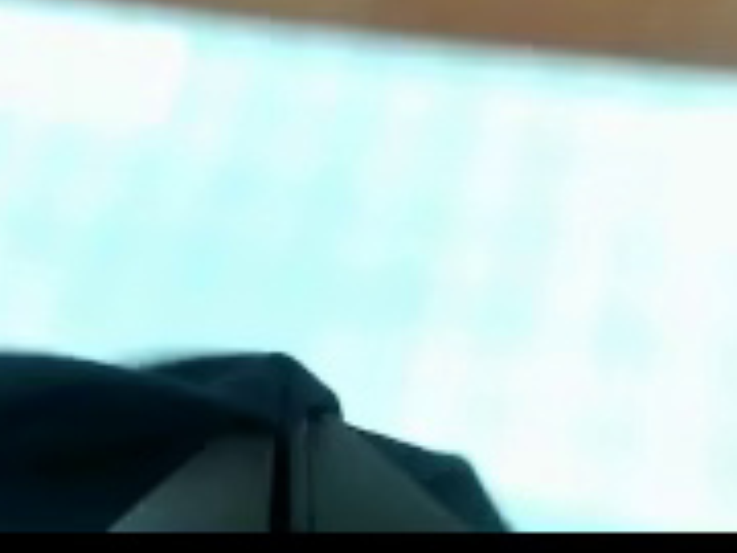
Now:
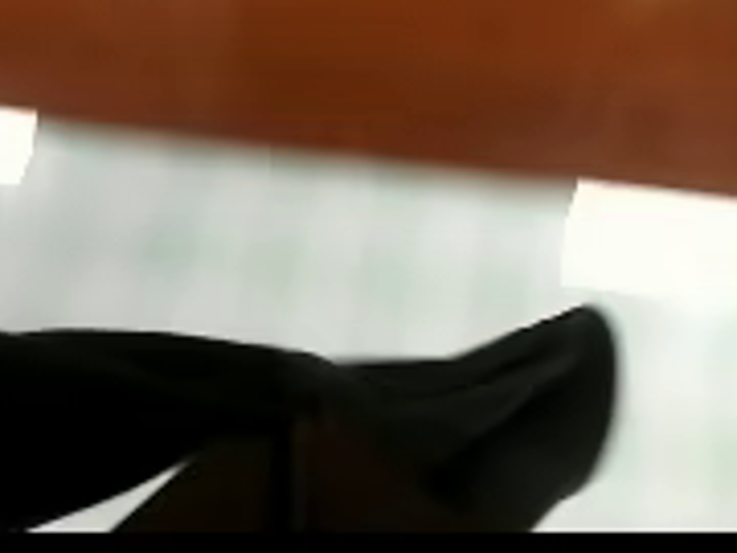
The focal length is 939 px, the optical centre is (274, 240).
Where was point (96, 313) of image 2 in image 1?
[286, 162]
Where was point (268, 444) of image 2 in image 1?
on the gripper
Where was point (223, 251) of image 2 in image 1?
[396, 114]
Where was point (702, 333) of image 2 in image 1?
out of view
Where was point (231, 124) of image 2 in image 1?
[404, 7]
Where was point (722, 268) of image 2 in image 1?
out of view
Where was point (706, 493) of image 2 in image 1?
out of view
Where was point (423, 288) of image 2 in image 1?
[574, 149]
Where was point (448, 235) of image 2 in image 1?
[599, 104]
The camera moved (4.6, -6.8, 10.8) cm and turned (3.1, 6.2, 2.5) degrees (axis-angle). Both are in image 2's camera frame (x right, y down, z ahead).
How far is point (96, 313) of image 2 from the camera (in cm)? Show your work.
Match in image 1: (286, 162)
Lens distortion: small
Corrected for the turn = (286, 162) rotated by (-3.1, -6.2, -2.5) degrees = (182, 215)
Parallax in y = 215 − 313 = -98 px
Pixels from centre = 215 − 240 = -25 px
Depth = (focal length × move down − pixels from centre × move ahead) ÷ parallax = (939 × (-6.8) − (-25) × 10.8) ÷ (-98) = (-6385.2 − (-270)) ÷ (-98) = -6115.2 ÷ (-98) = 62.4 cm
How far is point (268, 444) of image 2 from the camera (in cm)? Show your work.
Match in image 1: it moves with the camera, so can't triangulate
Depth ≈ 16.5 cm
